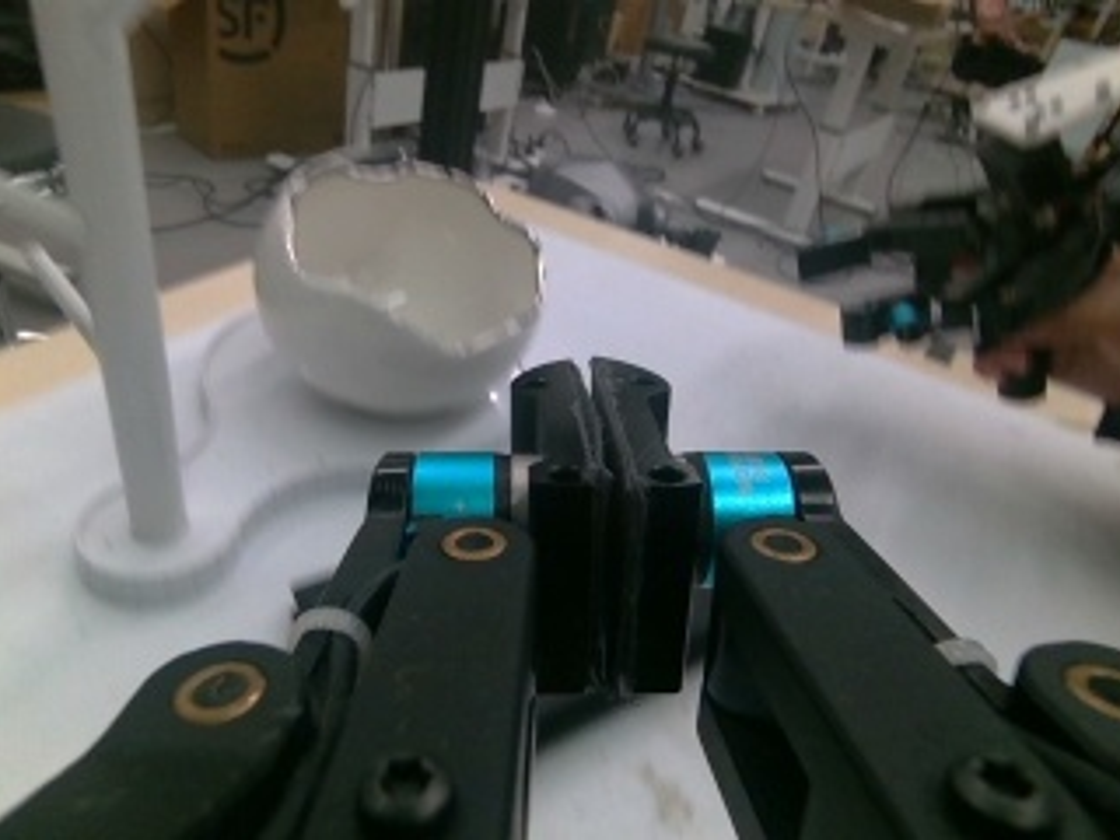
Toward the white bowl at [397, 271] in the image: is the box at [260, 50] moved up or down?
=> down
In which horizontal direction must the box at [260, 50] be translated to be centred in the frame?
=> right
Quick check: is the white bowl at [397, 271] too wide for fingers that open to 200 mm? Answer yes or no.
=> No.
to bring the white bowl at [397, 271] to the box at [260, 50], closer to camera or farther from camera?
=> farther
